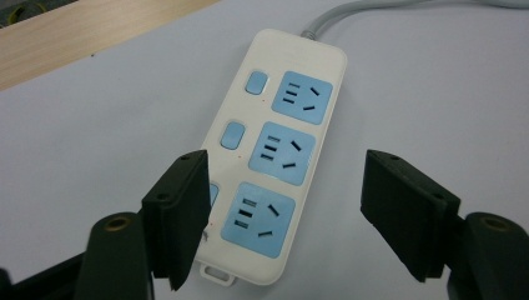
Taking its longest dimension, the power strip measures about 177mm.
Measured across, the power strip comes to 70mm.
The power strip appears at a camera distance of 170mm.
